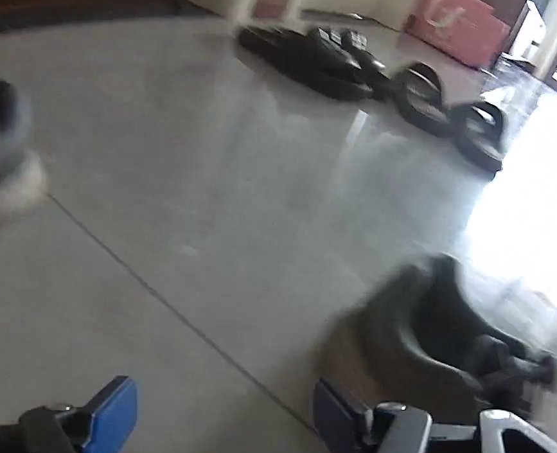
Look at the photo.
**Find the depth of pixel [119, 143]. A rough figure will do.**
41 cm

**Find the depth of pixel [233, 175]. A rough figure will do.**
43 cm

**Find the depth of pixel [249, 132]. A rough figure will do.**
52 cm

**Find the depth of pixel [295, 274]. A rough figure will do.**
35 cm

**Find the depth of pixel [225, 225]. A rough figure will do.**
37 cm

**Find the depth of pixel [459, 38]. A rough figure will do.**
173 cm

